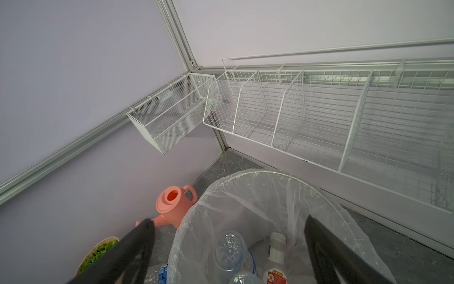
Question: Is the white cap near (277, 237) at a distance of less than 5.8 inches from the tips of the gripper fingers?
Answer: no

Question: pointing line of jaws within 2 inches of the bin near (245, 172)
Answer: no

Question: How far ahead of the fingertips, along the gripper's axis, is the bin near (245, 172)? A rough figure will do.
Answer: To be level with the bin near (245, 172), the gripper must still advance 8 inches.

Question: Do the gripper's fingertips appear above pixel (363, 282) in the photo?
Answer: Yes.

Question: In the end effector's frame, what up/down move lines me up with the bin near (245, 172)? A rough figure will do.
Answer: The up/down move of the end effector in its own frame that lines it up with the bin near (245, 172) is 4 inches down.

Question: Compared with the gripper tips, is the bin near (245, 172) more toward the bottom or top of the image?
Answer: The bin near (245, 172) is nearer the top of the image than the gripper tips.

